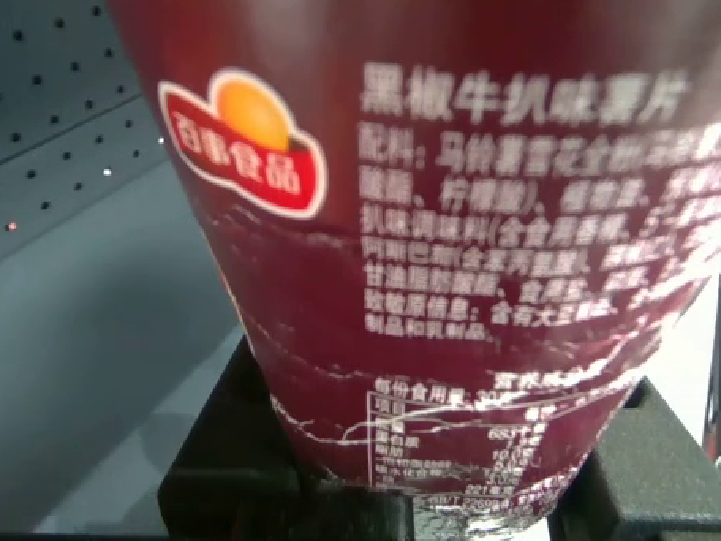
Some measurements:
Which is nearer to us in this shot, the surface at (49, 277) or the surface at (95, 380)? -> It looks like the surface at (95, 380) is nearer.
How far into the scene is the surface at (59, 228), counting from the camera? (Unit: inches) -> Close to 13.3 inches.
Which one is less deep in the scene, the surface at (40, 48) or the surface at (41, 416)? -> Closer: the surface at (41, 416)
Compute the depth of the surface at (168, 445) in camera coordinates. (Unit: inches) -> The camera is 9.4 inches from the surface at (168, 445).
Quick check: how far is the surface at (41, 416) from the surface at (59, 228)? (Unit: inches) -> Around 5.5 inches.
Is the surface at (46, 160) nearer than 8 inches to the camera or not? Write 1 for yes and 0 for no. -> 0
If I drew a straight line from the surface at (49, 277) to the surface at (46, 160), how long would it be? (Unit: inches) -> Roughly 3.0 inches in a straight line.
Estimate the true distance between the surface at (168, 445) and the surface at (40, 48). (Unit: inches) -> Roughly 9.1 inches in a straight line.
